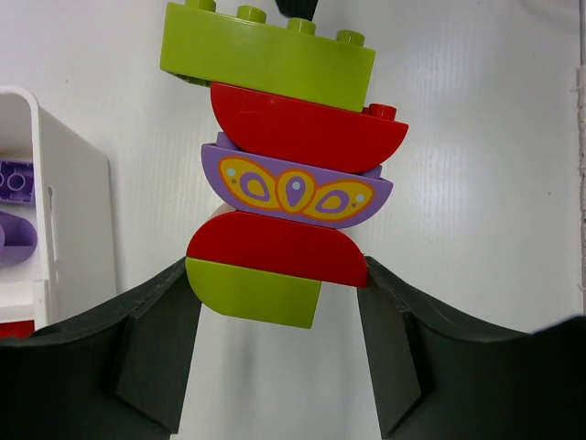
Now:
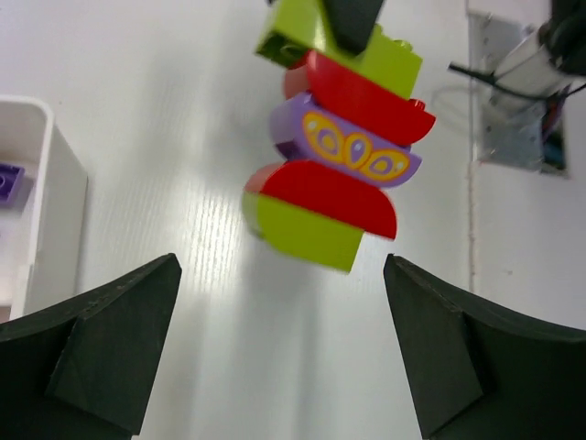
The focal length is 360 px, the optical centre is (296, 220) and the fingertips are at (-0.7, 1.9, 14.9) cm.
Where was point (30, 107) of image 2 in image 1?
[15, 96]
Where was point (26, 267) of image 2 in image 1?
[40, 284]
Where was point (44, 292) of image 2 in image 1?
[74, 300]
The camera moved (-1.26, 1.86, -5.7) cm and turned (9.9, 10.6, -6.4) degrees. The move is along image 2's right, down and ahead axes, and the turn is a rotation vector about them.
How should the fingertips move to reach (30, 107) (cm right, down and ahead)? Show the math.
In image 1: (15, 96)
Lens distortion: small
Corrected for the turn = (15, 96) rotated by (-9.9, -10.6, 6.4) degrees = (-75, 109)
Disparity in x = -75 - 30 = -105 px
Pixels from centre = -75 - 296 = -371 px
Depth = (focal length * move right - pixels from centre * move ahead) / disparity = (360 * (-1.26) - (-371) * (-5.7)) / (-105) = (-453.6 - 2114.7) / (-105) = -2568.3 / (-105) = 24.5 cm
Right of the camera: about -18.4 cm
Down from the camera: about -7.7 cm
From the fingertips = (right, down, depth) - fingertips = (-18.4, -7.7, 24.5) - (-0.7, 1.9, 14.9) = (-17.7, -9.6, 9.6) cm
Between the fingers? no
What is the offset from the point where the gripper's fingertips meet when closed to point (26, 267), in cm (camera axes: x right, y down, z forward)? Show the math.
In image 1: (40, 284)
Lens distortion: small
Corrected for the turn = (40, 284) rotated by (-9.9, -10.6, 6.4) degrees = (-104, 328)
Disparity in x = -104 - 26 = -130 px
Pixels from centre = -104 - 296 = -400 px
Depth = (focal length * move right - pixels from centre * move ahead) / disparity = (360 * (-1.26) - (-400) * (-5.7)) / (-130) = (-453.6 - 2280) / (-130) = -2733.6 / (-130) = 21.0 cm
Right of the camera: about -16.0 cm
Down from the camera: about 2.8 cm
From the fingertips = (right, down, depth) - fingertips = (-16.0, 2.8, 21.0) - (-0.7, 1.9, 14.9) = (-15.3, 0.9, 6.1) cm
Between the fingers? no
